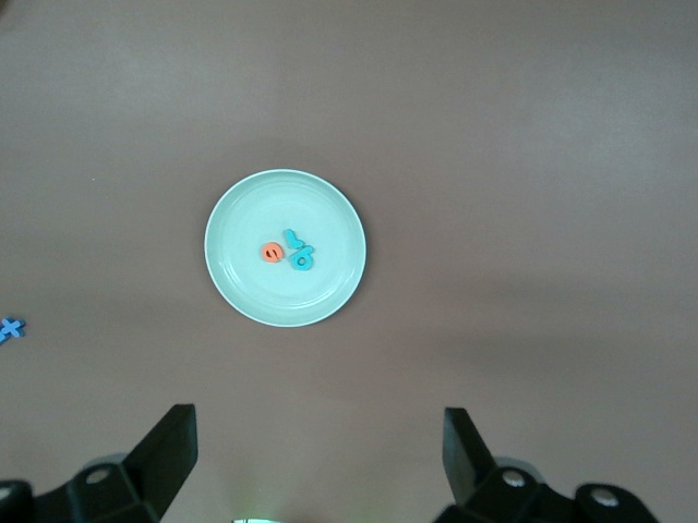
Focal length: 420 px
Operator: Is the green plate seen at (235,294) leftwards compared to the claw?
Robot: yep
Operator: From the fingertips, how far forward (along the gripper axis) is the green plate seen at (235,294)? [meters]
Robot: 0.379 metres
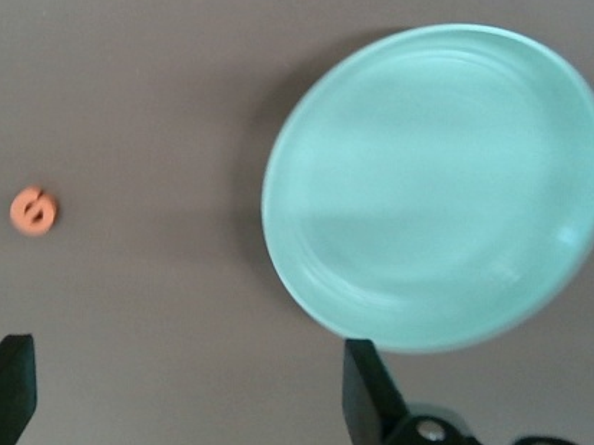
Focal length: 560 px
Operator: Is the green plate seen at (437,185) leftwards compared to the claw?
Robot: nope
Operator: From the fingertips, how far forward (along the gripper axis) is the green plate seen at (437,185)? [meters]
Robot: 0.171 metres
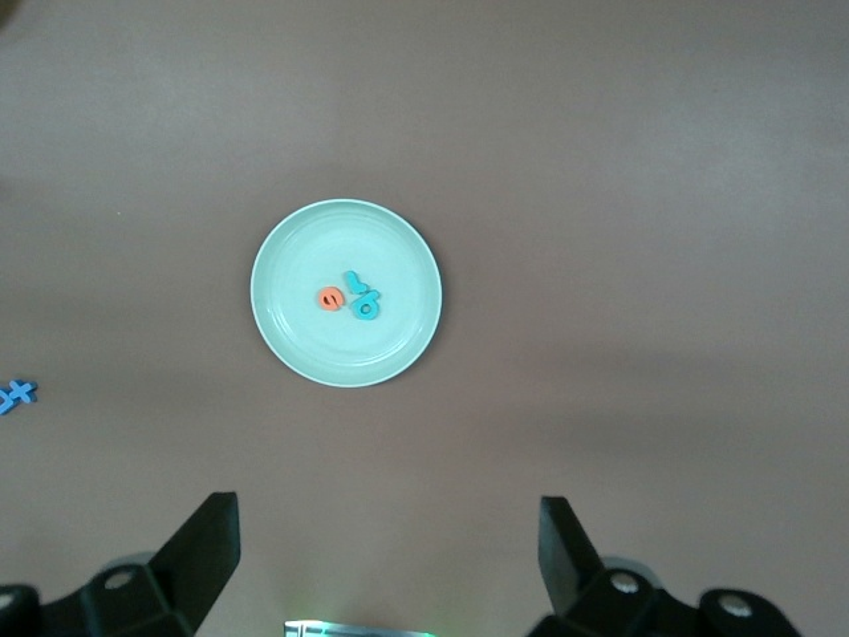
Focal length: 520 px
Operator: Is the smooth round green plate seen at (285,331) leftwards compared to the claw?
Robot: yep
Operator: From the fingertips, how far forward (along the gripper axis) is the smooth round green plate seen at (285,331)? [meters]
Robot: 0.396 metres
